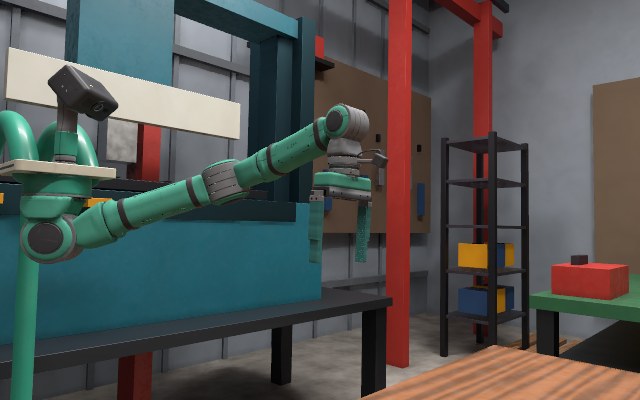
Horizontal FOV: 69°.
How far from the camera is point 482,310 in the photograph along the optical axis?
445.8 cm

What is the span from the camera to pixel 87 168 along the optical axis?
1.124m

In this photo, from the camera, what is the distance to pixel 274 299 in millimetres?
2762

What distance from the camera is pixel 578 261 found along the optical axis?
9.678 ft

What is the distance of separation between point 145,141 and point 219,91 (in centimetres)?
207.9

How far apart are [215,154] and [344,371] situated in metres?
2.313

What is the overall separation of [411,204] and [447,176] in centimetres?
176.0

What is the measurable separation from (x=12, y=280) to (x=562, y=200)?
5.828 metres

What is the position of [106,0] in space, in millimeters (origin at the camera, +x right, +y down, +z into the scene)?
(-1098, -1026, 2394)

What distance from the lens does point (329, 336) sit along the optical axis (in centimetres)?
539.2

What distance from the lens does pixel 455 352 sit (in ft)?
15.755

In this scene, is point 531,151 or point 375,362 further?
point 531,151

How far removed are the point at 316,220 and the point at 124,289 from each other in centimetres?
156.3

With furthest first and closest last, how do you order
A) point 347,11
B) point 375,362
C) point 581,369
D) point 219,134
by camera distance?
1. point 347,11
2. point 375,362
3. point 219,134
4. point 581,369

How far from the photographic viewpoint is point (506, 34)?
6.423 metres

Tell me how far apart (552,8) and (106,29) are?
5705 millimetres

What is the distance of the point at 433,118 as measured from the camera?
7.152 metres

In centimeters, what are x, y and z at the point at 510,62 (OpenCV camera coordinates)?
(260.4, -188.0, 636.4)

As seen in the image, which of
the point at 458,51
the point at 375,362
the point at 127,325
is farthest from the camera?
the point at 458,51

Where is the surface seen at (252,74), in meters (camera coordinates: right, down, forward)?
(-0.529, -0.983, 3.645)

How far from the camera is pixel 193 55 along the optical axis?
4189 mm

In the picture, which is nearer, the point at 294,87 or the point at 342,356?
the point at 294,87

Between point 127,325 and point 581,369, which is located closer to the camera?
point 581,369
